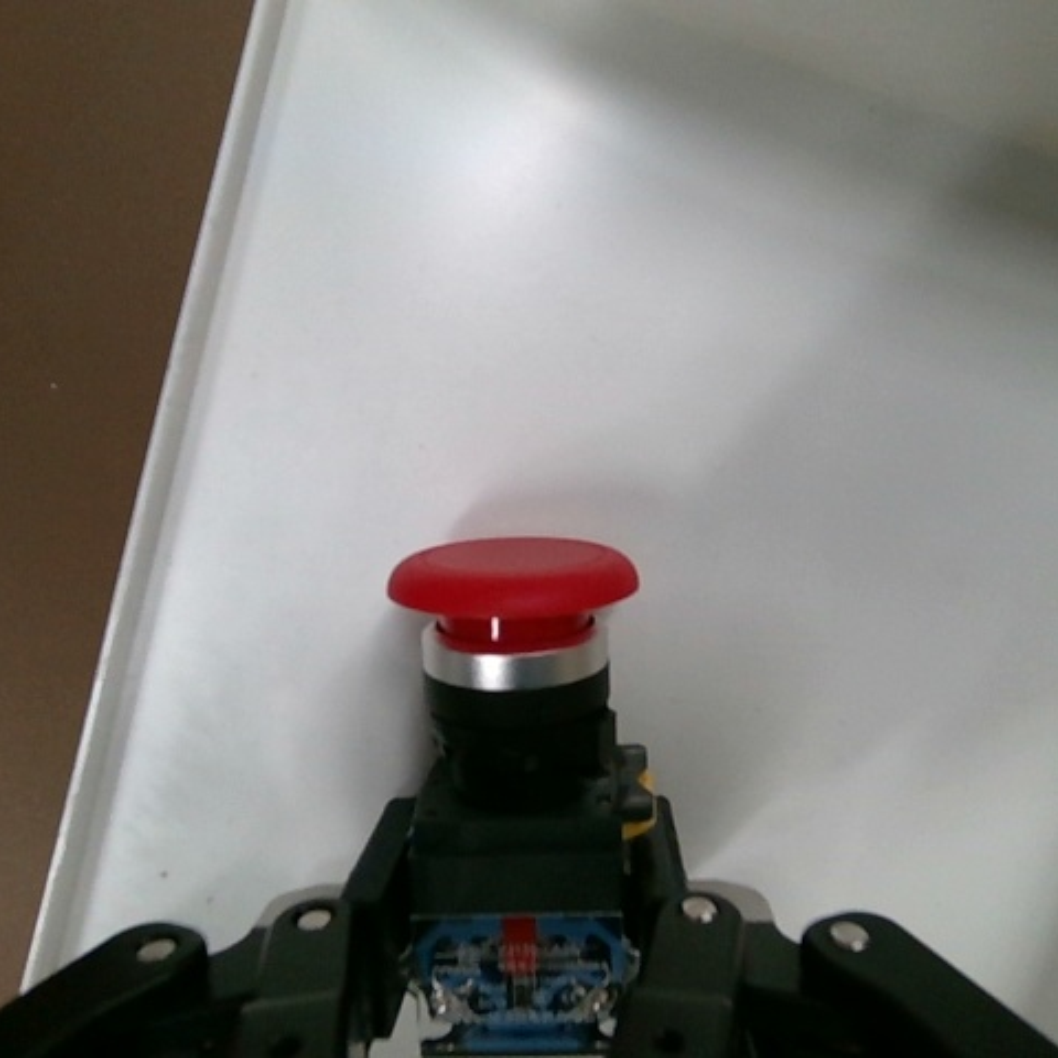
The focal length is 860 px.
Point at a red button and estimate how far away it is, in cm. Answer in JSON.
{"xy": [501, 594], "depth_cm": 12.9}
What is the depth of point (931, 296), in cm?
16.4
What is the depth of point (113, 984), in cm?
10.1
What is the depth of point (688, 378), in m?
0.161
